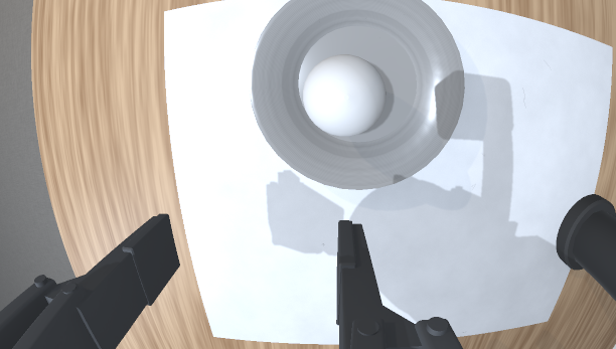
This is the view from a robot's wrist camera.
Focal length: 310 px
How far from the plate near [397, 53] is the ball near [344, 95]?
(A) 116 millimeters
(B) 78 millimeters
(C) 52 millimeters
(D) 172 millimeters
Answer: B
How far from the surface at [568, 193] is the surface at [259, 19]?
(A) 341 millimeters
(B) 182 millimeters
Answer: A
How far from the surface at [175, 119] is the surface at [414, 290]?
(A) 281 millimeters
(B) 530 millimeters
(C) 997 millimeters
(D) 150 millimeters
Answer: A
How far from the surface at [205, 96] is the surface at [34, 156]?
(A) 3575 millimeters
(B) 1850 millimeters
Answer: B
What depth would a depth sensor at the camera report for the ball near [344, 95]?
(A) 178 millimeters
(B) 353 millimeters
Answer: A
